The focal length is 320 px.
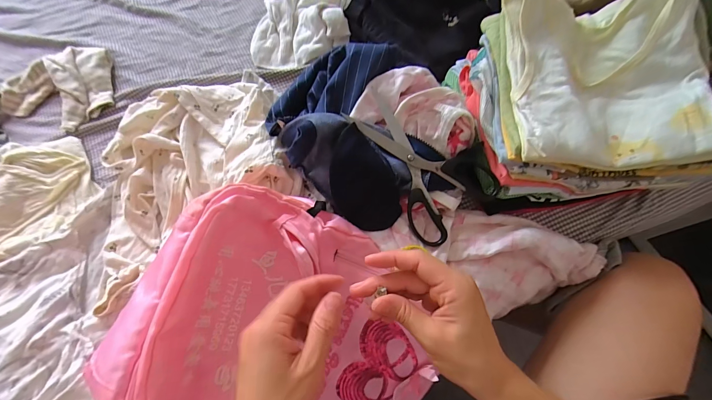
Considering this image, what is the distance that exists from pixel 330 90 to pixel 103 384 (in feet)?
1.26

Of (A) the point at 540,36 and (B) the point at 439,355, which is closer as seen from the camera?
(B) the point at 439,355

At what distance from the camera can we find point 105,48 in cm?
57.2

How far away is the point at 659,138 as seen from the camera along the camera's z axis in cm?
31.4

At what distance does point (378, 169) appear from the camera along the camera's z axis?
37.4 centimetres

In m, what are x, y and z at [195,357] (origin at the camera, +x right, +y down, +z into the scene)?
(-0.159, 0.156, 0.316)

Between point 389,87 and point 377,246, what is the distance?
0.20 metres

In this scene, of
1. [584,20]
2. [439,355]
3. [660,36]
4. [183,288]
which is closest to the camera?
[439,355]

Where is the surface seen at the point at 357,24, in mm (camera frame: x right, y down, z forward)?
(3, -287, 521)

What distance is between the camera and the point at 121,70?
551mm

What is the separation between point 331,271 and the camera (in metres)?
0.37

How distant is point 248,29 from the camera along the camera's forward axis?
56.7cm

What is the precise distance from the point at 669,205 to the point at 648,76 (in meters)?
0.20

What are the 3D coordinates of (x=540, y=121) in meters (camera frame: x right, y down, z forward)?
(0.183, -0.078, 0.317)

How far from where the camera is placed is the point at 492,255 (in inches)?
14.79

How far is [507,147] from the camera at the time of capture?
0.35 m

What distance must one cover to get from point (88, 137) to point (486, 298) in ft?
2.09

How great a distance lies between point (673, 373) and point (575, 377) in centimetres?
9.0

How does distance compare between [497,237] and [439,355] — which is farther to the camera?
[497,237]

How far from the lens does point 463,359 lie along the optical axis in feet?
0.80

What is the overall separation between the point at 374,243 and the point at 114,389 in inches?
11.22

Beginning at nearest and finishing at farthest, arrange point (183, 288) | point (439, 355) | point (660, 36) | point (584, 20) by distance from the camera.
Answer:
point (439, 355)
point (183, 288)
point (660, 36)
point (584, 20)
